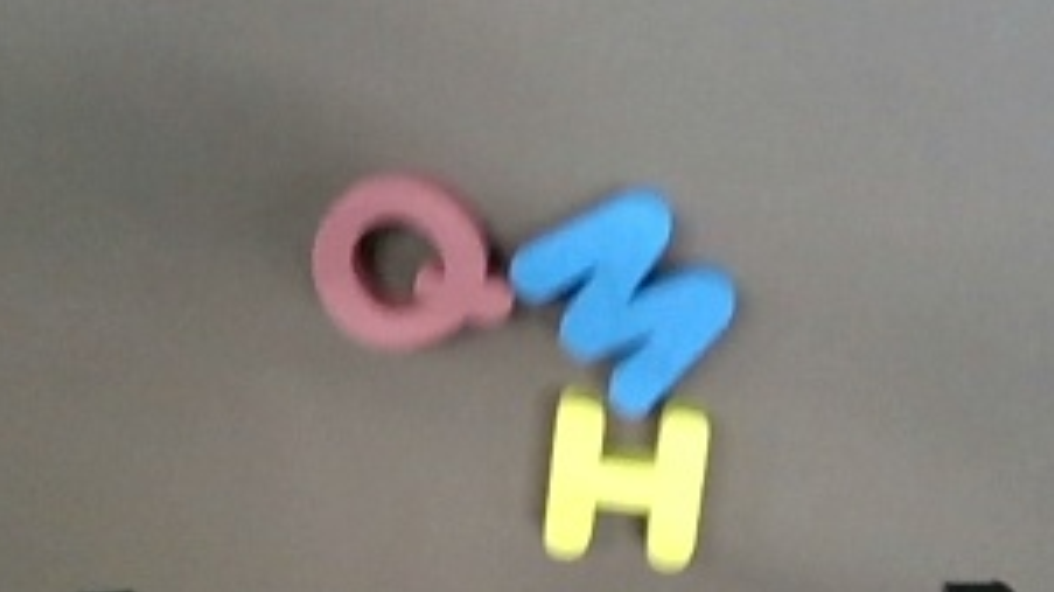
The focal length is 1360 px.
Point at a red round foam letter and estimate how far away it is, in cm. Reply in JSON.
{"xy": [460, 296], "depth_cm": 25.4}
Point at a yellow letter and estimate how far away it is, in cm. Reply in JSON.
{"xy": [663, 488], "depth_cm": 26.2}
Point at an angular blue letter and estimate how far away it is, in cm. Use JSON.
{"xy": [663, 324], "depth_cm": 25.5}
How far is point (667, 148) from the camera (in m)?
0.26
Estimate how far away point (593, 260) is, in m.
0.25
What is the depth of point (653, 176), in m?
0.26
